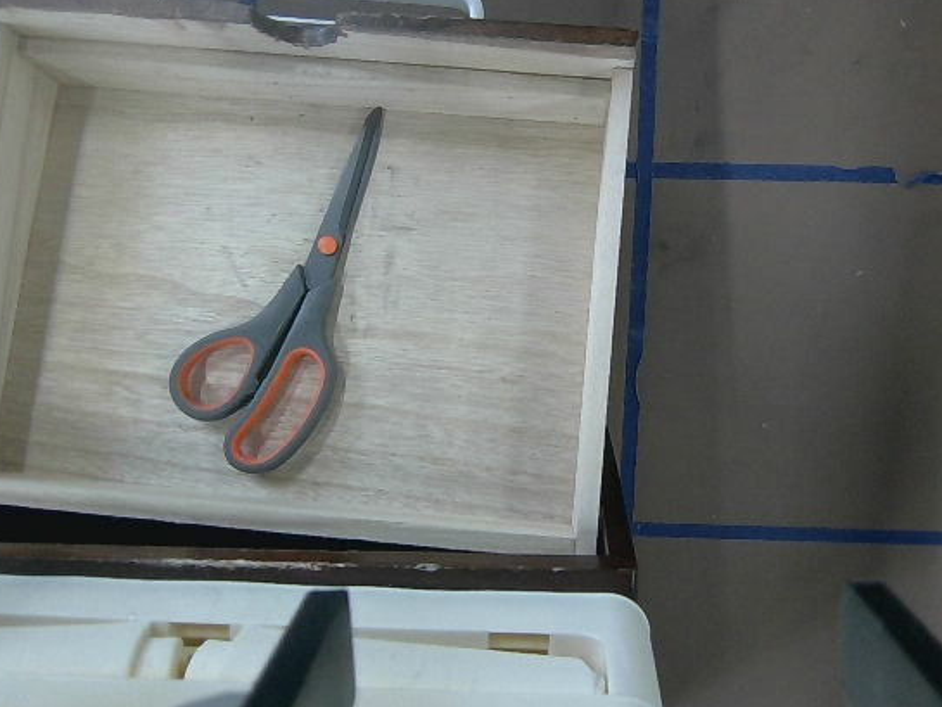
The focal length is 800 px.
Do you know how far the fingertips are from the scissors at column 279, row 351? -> 29.1 cm
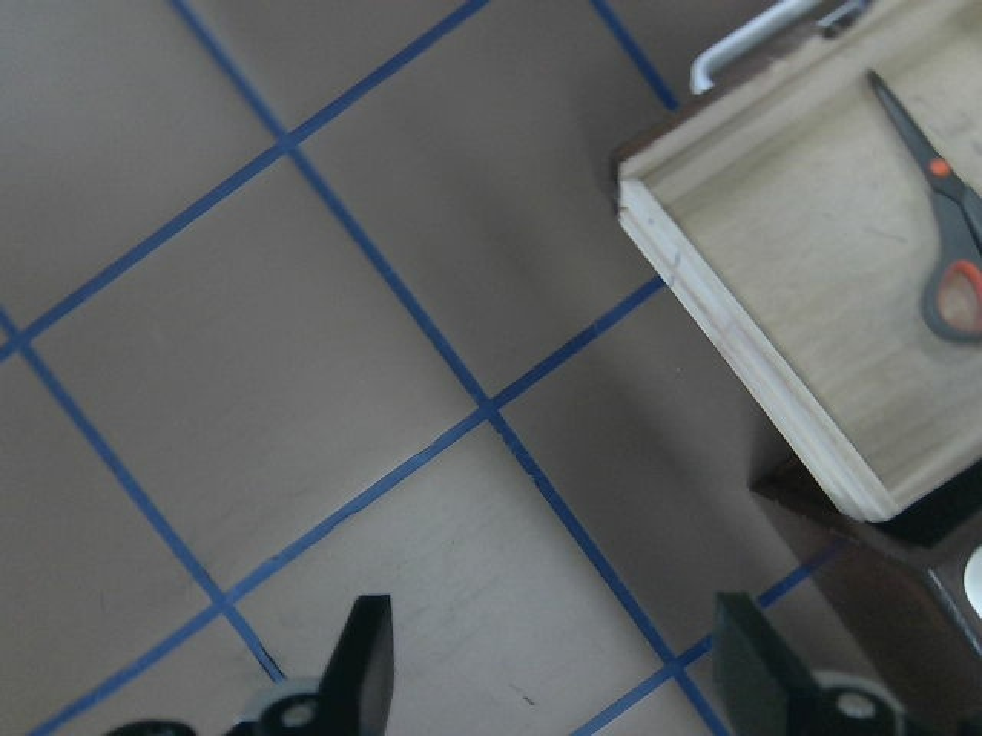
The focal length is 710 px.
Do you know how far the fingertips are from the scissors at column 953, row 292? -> 39.2 cm
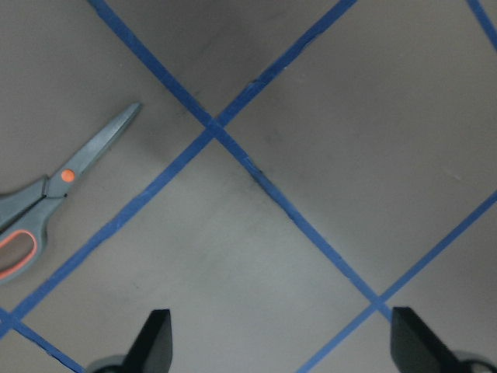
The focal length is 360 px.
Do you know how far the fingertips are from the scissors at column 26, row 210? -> 23.5 cm
